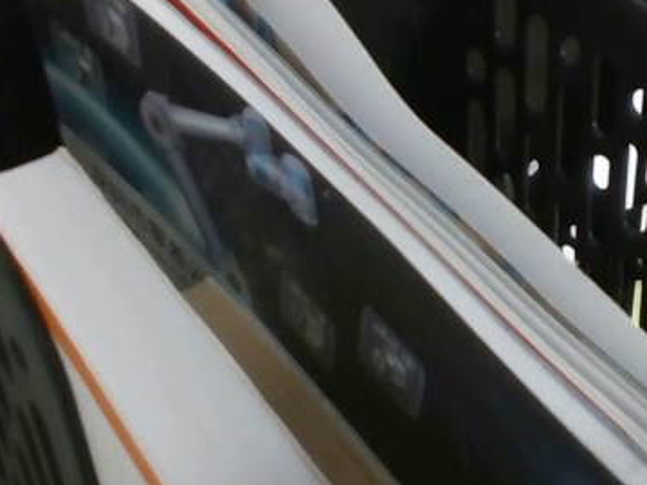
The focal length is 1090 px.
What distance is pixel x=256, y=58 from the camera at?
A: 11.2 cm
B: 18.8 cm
B
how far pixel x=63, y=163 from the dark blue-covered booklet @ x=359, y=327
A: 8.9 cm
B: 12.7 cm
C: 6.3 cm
C
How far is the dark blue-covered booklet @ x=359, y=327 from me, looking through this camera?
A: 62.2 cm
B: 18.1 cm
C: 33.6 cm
B
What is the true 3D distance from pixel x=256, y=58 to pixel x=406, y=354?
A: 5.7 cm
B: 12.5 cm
A
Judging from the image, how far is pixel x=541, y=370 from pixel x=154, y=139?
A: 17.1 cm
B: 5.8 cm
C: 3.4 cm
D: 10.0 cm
D
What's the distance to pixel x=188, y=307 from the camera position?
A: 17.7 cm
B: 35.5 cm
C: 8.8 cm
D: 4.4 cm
A
